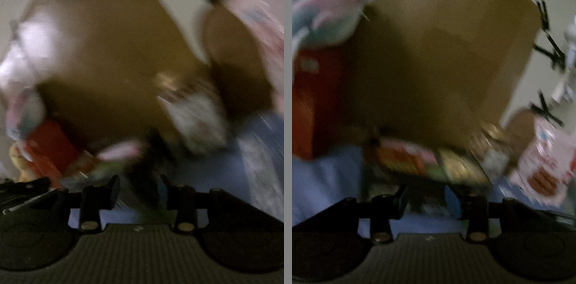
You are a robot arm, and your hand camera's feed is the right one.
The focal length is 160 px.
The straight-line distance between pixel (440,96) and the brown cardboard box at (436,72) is 6 cm.
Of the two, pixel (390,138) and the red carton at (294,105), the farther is pixel (390,138).
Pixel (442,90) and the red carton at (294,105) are 30 cm apart.
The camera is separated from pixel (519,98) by 40 cm.
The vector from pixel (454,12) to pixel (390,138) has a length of 30 cm.
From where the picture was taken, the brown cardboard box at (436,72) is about 33 cm away.
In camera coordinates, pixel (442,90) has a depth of 35 cm.
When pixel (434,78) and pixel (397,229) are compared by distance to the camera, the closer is pixel (397,229).
